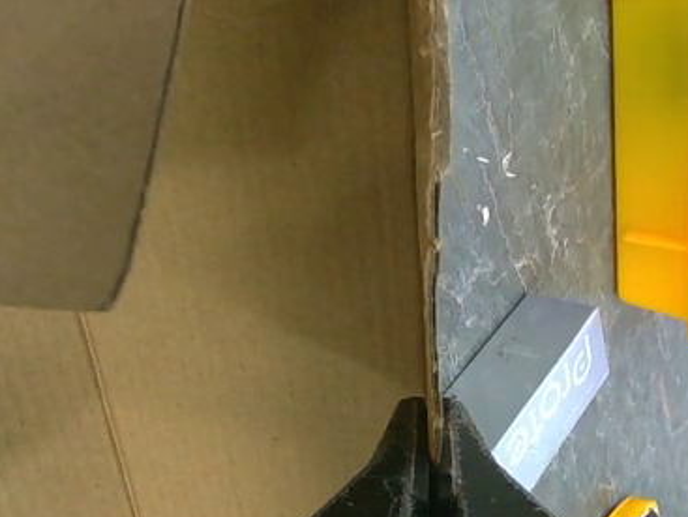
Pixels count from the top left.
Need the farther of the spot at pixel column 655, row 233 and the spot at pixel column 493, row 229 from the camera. spot at pixel column 655, row 233
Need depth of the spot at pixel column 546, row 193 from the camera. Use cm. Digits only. 33.7
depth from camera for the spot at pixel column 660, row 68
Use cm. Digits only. 33.4
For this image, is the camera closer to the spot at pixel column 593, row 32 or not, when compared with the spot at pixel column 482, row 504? No.
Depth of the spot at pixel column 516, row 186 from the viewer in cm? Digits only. 31.7
